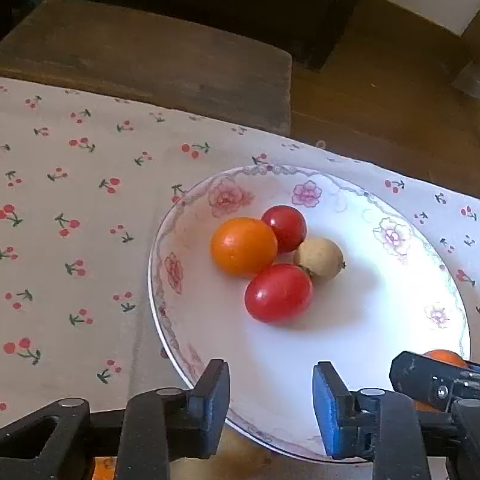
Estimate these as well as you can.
Is the right half of the image free of the brown fruit seen at (319,256)? Answer: No.
Scanning the image right to left, which of the brown fruit seen at (319,256) or the orange fruit seen at (243,245) would the arm reach last? Answer: The orange fruit.
If this photo were mirrored side-to-side, on which side of centre would the white flowered plate seen at (397,295) be: right or left? Answer: Left.
